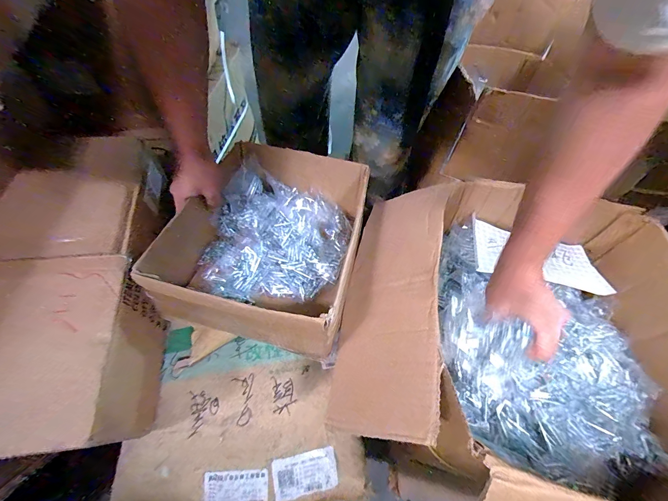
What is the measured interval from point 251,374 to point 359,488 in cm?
25.7

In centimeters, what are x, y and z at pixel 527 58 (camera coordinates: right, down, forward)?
(55.2, -54.8, 89.9)

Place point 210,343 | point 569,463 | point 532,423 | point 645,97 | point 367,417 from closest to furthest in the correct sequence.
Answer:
point 645,97 < point 367,417 < point 569,463 < point 532,423 < point 210,343

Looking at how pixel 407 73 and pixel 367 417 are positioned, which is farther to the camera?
pixel 407 73

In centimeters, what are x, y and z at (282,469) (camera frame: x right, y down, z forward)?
(-7.8, 33.5, 48.3)

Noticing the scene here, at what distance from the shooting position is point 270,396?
0.521 m

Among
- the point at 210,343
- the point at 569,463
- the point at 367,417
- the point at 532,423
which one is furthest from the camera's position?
the point at 210,343

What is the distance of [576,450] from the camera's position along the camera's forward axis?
41.8cm

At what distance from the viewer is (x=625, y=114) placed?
0.294m

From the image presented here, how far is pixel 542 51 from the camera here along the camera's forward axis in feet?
2.893

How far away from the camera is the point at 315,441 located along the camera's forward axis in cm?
50.3

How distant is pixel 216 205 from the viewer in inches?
20.04

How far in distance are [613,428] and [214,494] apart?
574 mm

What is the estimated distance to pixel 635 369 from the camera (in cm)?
46.2

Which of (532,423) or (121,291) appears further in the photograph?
(532,423)

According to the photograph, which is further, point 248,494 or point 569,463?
point 248,494

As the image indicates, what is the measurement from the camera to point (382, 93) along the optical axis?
50.1 cm

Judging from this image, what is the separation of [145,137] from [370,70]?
1.487ft

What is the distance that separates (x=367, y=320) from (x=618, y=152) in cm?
32.2

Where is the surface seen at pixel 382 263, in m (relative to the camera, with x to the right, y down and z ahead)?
(0.072, 0.019, 0.469)

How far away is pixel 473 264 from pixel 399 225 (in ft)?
0.499

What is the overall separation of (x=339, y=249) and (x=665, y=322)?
1.659ft

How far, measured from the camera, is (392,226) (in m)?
0.526
